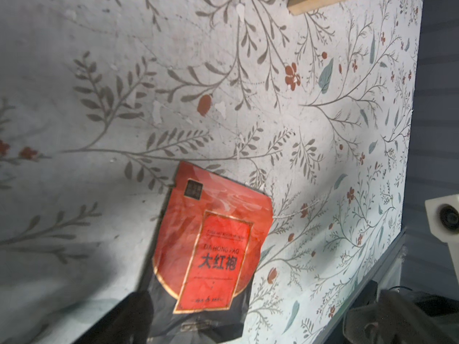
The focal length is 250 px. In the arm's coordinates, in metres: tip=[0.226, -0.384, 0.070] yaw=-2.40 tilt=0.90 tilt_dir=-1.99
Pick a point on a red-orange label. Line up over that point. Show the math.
Red-orange label: at (212, 276)
Going straight down, the gripper lands at: (188, 257)
Offset right in the picture ≈ 0.013 m
Offset up in the picture ≈ -0.015 m
Picture right, in the arm's axes = (cos(yaw), sin(yaw)) = (cos(-2.40), sin(-2.40)) = (-0.737, -0.675)
Picture up, in the arm's axes = (-sin(yaw), cos(yaw)) = (0.675, -0.737)
Move = offset right × picture right + offset up × picture up = 0.013 × (-0.737, -0.675) + (-0.015) × (0.675, -0.737) = (-0.020, 0.002) m
Target = tip + move = (0.226, -0.384) + (-0.020, 0.002) = (0.206, -0.382) m
Distance to move = √((-0.020)² + 0.002²) = 0.02010 m
Lined up to begin with (within 0.02 m)? 0.02010 ≥ 0.02, so no
